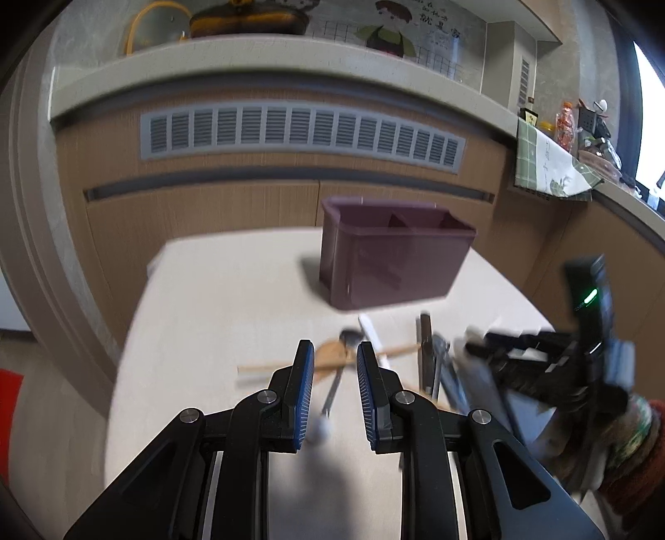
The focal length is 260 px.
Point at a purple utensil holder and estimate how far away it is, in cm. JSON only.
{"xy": [395, 258], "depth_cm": 26.2}
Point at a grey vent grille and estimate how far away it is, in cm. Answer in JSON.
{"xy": [299, 133], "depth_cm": 34.7}
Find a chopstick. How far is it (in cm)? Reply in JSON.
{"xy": [258, 368], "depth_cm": 21.8}
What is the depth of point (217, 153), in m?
0.328
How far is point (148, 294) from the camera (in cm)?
26.7
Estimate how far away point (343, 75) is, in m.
0.292
